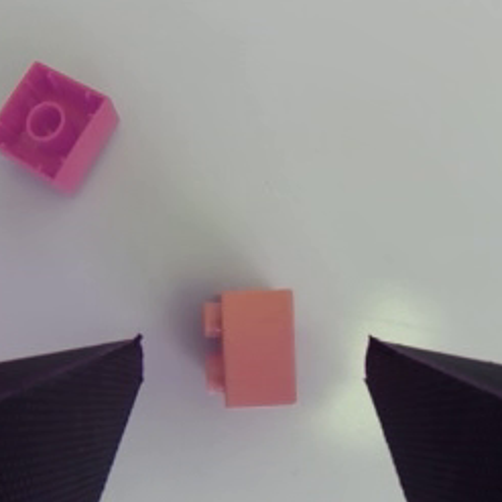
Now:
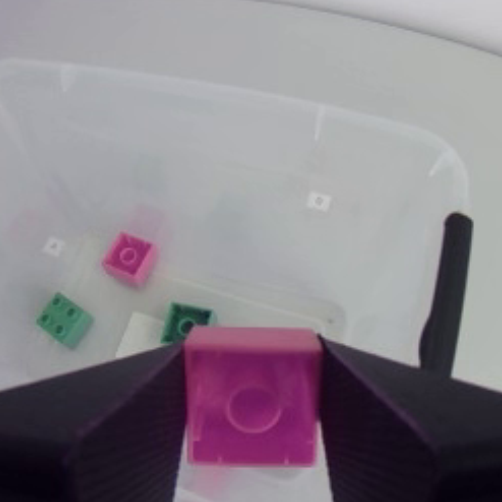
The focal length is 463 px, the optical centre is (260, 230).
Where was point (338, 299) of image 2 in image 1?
out of view
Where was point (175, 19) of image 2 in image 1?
out of view
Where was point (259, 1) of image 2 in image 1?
out of view
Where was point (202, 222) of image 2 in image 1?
out of view
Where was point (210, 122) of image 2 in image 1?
out of view
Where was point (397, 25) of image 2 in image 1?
out of view
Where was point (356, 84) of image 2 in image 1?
out of view
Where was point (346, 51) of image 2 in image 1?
out of view
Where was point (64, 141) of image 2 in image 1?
out of view
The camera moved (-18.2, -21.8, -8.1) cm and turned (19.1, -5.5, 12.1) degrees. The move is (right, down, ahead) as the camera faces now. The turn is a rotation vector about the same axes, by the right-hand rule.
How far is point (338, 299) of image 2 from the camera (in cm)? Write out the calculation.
Same point in image 1: out of view, so can't triangulate
Estimated depth ≈ 33.9 cm
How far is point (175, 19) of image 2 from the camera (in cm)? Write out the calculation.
Same point in image 1: out of view, so can't triangulate
Estimated depth ≈ 51.9 cm
